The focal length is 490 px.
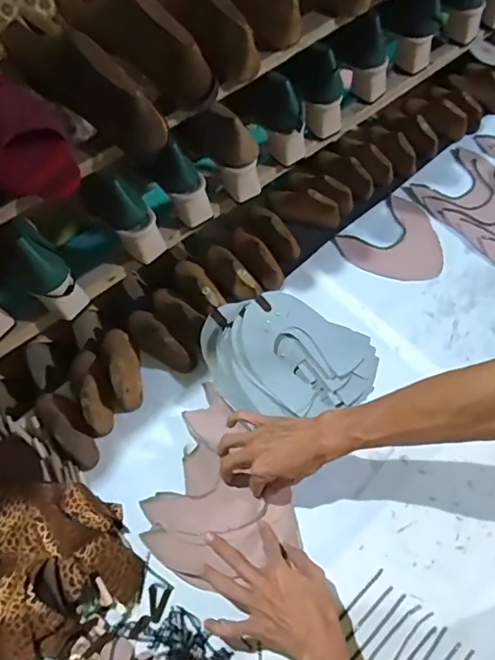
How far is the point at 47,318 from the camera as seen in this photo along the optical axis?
0.720 m

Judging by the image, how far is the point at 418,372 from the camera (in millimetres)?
744

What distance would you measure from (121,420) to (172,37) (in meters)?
0.498

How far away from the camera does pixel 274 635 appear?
1.695 feet

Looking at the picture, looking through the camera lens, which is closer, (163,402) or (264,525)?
(264,525)

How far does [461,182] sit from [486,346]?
1.107 ft

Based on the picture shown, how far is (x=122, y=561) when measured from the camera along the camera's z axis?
62.0 cm

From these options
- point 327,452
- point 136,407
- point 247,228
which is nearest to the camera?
point 327,452

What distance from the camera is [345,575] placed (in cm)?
60.8

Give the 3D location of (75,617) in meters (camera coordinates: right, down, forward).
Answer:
(-0.201, 0.347, 0.592)

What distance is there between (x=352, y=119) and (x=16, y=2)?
51.8 centimetres

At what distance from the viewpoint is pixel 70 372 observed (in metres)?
0.792

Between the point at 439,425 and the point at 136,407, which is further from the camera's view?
the point at 136,407

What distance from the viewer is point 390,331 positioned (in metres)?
0.765

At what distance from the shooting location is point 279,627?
0.513 meters

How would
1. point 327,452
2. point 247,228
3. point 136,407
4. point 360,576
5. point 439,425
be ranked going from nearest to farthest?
point 439,425, point 327,452, point 360,576, point 136,407, point 247,228

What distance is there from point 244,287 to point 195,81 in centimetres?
30.5

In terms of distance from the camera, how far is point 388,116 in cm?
97.1

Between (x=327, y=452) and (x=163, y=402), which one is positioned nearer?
(x=327, y=452)

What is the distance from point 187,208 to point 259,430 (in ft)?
1.148

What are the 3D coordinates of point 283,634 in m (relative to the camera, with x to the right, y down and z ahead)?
(0.041, 0.329, 0.509)

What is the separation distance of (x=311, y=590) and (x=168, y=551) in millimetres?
200

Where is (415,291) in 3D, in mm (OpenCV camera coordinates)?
(285, -60, 805)
